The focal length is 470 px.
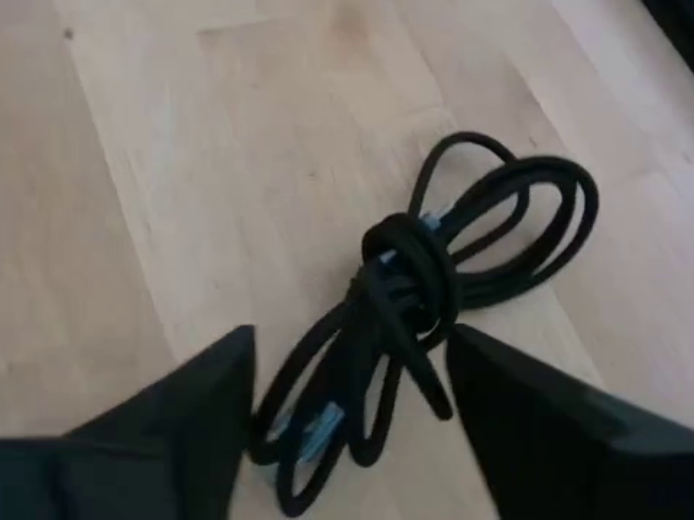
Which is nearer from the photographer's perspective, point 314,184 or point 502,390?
point 502,390

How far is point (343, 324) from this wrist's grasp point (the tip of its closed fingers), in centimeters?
0.4

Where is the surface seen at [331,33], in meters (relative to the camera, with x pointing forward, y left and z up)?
(0.191, 0.007, 0.092)

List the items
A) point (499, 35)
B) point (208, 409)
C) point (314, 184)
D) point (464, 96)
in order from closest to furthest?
point (208, 409), point (314, 184), point (464, 96), point (499, 35)

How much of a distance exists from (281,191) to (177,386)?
0.321 ft

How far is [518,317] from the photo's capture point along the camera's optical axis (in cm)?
17.1

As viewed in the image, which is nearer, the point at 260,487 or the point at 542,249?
the point at 260,487

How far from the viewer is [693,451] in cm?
5.2

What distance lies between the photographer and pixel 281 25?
184mm

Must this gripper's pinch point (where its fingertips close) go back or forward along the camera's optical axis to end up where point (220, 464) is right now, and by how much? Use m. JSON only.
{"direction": "back", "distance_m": 0.034}

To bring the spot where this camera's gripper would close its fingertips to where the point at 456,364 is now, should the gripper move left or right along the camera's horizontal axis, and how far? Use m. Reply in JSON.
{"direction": "right", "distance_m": 0.023}

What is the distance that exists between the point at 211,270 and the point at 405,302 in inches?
2.33

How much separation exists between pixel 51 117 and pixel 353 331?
0.12 m

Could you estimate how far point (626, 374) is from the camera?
0.18m

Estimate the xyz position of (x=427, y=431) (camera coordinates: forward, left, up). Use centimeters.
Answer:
(14.6, -2.4, -5.3)

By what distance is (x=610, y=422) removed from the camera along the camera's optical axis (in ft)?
0.21

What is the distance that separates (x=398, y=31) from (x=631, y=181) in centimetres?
12.0

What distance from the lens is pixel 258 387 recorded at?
13.3 cm

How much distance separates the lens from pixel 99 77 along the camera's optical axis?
0.15m

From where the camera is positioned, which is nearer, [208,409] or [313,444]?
[208,409]

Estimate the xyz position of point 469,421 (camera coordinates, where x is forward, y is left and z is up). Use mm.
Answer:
(97, -24, -32)

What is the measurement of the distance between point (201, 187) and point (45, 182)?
0.153 ft

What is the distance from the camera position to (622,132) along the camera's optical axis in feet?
0.74

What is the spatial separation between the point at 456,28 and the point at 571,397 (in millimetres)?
190

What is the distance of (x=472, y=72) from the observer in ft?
0.68

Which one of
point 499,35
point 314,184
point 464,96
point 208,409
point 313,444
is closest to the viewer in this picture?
point 208,409

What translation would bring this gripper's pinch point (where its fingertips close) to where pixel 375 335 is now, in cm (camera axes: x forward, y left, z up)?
(0.4, -0.6, 0.1)
